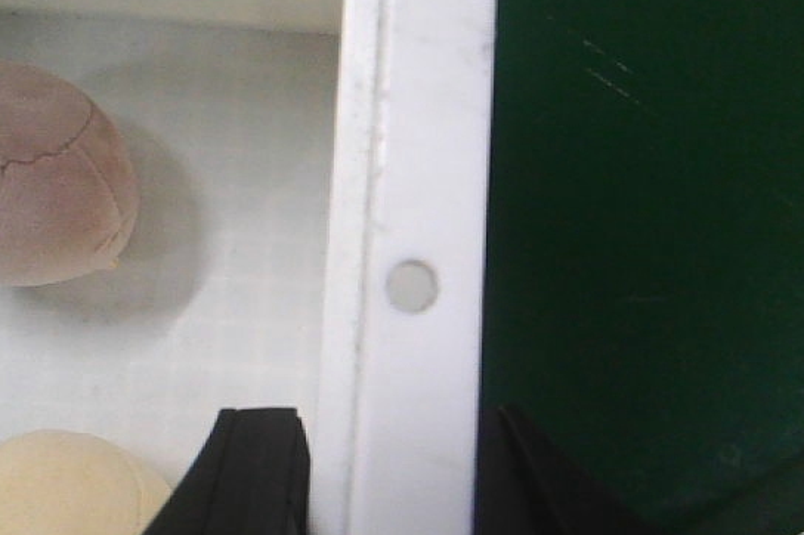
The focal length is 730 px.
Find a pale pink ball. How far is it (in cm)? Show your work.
Position in the image: (3, 173)
Opposite edges: (16, 64), (16, 285)
Span in the image = 285 - 64 = 221 px
Physical span ≈ 7.5 cm
Distance from the camera = focal length · physical span / span in the image = 730 · 7.5 / 221 = 24.8 cm
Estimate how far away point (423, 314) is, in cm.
8.6
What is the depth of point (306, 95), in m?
0.316
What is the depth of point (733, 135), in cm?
34.7
